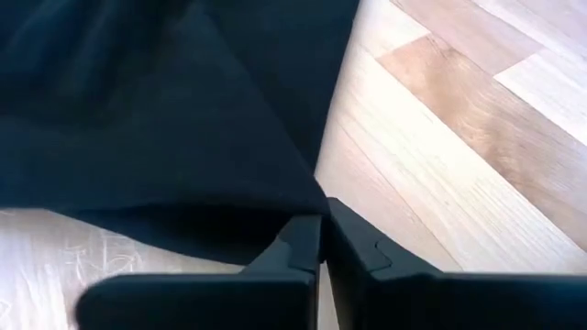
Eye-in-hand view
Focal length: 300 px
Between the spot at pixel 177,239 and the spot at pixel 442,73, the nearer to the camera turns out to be the spot at pixel 177,239.
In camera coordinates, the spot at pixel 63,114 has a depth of 15.6 centimetres.
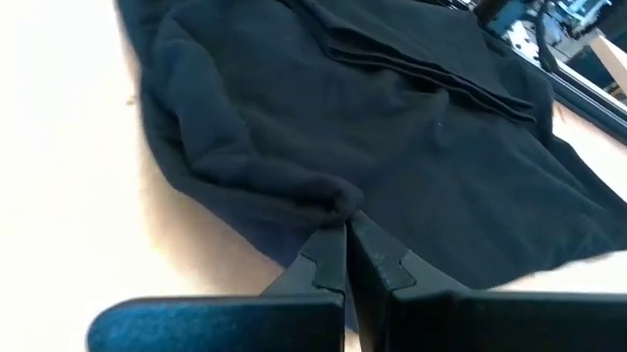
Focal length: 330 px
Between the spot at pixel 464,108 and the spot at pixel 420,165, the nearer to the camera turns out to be the spot at pixel 420,165.
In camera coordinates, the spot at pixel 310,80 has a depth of 21.7 centimetres.
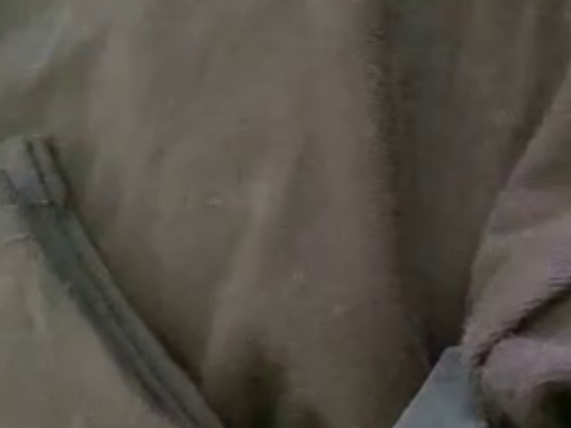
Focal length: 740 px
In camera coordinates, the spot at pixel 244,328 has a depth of 14.3 centimetres.
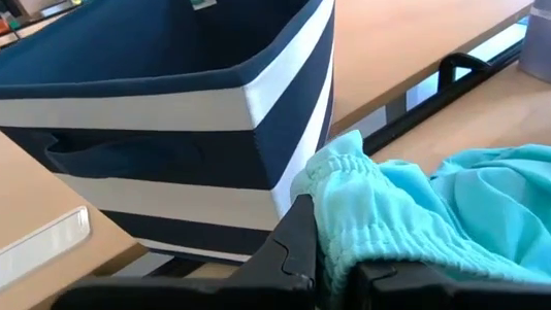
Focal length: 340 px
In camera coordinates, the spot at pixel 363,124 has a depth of 54.9 centimetres.
